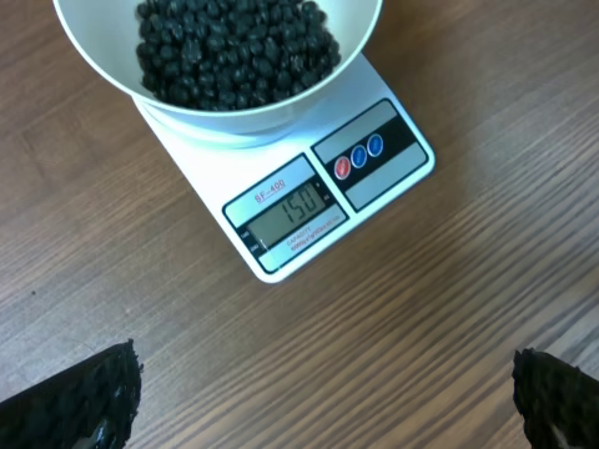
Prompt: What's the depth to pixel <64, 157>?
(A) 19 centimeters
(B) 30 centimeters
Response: B

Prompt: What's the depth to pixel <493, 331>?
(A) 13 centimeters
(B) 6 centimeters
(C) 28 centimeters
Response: C

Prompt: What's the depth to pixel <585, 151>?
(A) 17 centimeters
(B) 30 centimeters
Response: B

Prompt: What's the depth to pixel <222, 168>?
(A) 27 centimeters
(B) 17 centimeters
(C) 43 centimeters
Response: A

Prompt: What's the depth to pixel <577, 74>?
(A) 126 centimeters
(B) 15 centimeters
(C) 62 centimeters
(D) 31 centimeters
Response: D

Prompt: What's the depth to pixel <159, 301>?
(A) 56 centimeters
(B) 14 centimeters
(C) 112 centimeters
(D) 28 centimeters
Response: D

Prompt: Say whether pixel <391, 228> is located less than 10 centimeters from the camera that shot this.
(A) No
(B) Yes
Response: A

